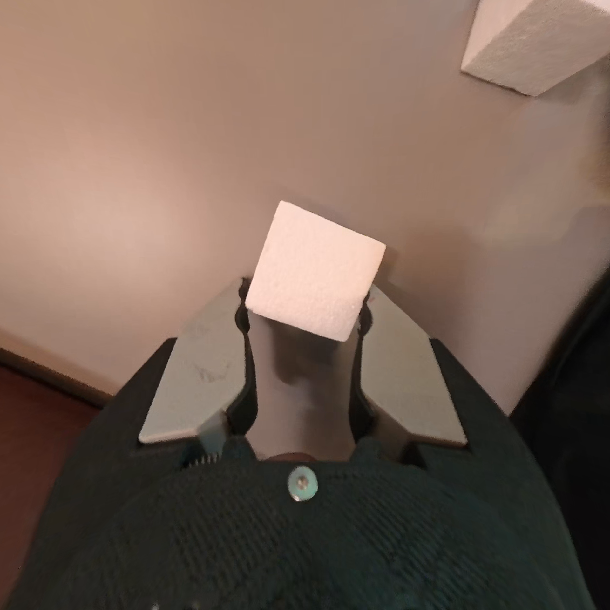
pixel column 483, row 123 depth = 0.151 m.
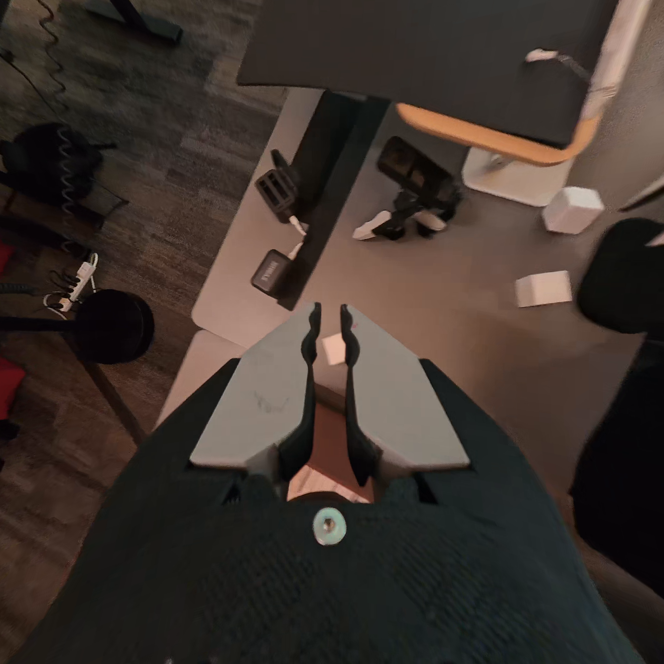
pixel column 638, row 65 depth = 0.478 m.
